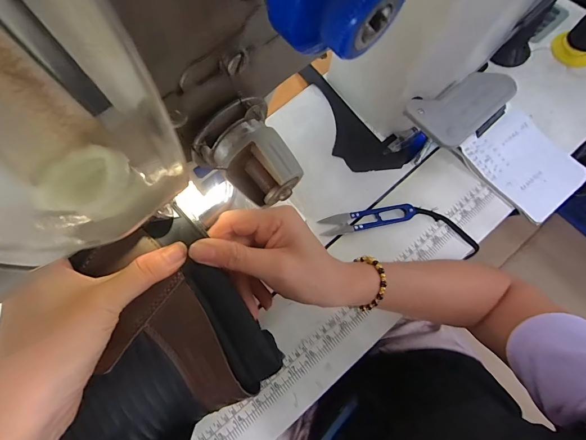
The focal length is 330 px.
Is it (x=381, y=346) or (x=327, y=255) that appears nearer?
(x=327, y=255)

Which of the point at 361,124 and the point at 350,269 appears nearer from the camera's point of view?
the point at 350,269

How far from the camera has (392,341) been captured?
0.549 m

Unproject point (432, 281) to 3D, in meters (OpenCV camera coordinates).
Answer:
(0.135, 0.059, 0.322)

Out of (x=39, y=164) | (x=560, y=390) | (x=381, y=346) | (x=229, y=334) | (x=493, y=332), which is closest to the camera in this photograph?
(x=39, y=164)

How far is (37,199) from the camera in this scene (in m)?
0.075

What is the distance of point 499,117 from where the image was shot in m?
0.433

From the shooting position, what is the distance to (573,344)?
25.1 cm

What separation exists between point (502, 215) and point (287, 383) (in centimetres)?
32.9

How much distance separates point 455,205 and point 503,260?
1.299m

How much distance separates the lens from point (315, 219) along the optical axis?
42.6 centimetres

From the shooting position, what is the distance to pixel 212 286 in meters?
0.227

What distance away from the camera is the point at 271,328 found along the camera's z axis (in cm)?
38.9

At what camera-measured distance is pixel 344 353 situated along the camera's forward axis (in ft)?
1.234

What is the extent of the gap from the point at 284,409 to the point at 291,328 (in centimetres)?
8.4

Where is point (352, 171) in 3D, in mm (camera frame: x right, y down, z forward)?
(79, -64, 442)

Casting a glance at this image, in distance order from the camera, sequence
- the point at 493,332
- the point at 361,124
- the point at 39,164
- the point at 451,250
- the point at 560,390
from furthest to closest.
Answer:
the point at 361,124 → the point at 451,250 → the point at 493,332 → the point at 560,390 → the point at 39,164

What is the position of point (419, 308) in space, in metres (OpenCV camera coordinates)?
(0.123, 0.086, 0.324)

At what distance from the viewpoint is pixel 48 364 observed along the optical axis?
0.154 metres

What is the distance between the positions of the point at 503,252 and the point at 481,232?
1.272 m

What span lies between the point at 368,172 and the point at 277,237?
25.0 centimetres

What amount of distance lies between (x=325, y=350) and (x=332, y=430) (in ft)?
0.412

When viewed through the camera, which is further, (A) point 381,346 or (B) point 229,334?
(A) point 381,346
